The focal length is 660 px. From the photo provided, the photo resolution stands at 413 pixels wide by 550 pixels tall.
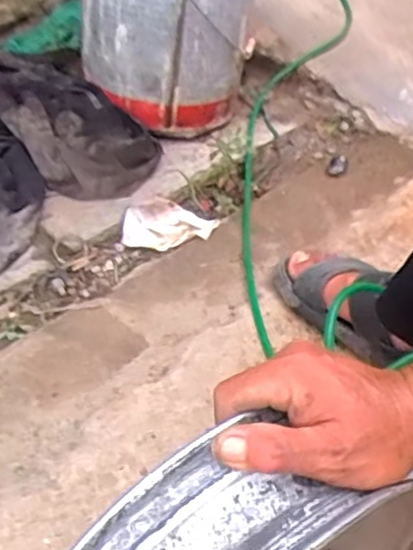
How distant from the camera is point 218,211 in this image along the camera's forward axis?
1.03 metres

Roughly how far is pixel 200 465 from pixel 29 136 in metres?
0.79

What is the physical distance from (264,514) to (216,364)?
16.20 inches

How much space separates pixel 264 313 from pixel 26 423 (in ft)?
1.02

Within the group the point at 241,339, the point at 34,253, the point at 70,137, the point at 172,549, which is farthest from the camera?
the point at 70,137

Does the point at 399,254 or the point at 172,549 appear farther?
the point at 399,254

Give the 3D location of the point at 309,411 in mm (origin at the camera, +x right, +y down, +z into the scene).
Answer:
(55, 72, 346)

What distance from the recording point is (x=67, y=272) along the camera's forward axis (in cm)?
87.2

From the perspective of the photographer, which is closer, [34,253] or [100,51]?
[34,253]

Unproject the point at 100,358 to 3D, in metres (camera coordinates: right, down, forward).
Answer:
(-0.123, 0.097, 0.755)

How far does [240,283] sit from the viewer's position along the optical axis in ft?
2.86

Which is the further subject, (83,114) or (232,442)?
(83,114)

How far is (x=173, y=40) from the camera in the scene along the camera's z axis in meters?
1.02

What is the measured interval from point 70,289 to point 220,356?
23.1cm

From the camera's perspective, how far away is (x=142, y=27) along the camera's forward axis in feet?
3.23

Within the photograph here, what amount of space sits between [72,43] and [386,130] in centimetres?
64.9

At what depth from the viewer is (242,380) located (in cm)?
36.0

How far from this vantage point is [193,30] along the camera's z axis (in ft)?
3.39

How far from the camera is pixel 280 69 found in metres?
1.28

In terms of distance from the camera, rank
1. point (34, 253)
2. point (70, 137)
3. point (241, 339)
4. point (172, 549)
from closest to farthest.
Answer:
point (172, 549) → point (241, 339) → point (34, 253) → point (70, 137)

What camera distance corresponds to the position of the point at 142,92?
1077 mm

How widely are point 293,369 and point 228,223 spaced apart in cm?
63.9

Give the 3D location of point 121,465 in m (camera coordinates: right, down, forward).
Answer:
(-0.083, 0.186, 0.633)
